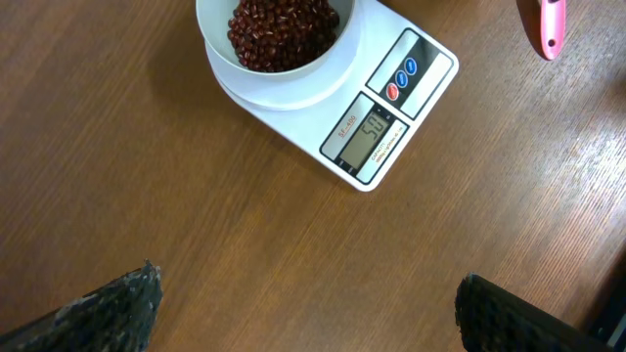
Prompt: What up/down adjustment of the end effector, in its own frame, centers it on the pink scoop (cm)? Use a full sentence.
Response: The up/down offset of the pink scoop from the tool axis, in the gripper's frame, is 4.7 centimeters up.

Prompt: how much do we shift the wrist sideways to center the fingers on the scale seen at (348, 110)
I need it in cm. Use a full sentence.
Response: Measured left/right from the fingertips, the scale sits 3.2 centimeters to the right.

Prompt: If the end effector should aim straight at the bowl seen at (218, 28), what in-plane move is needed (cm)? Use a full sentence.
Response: You point straight at the bowl after moving 7.9 centimeters to the left and 6.7 centimeters up.

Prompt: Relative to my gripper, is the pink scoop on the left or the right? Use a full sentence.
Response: To grasp the pink scoop, the jaws have to slide right.

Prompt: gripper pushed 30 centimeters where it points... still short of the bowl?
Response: no

